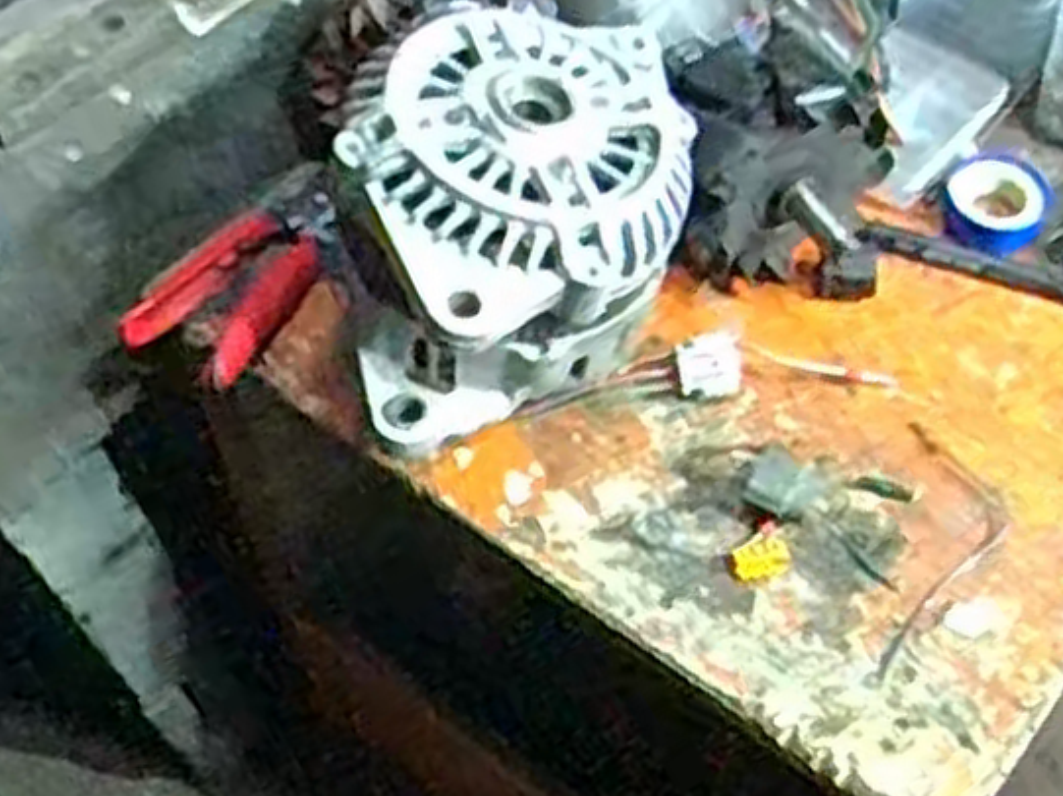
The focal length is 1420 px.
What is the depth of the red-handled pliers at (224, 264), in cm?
64.8
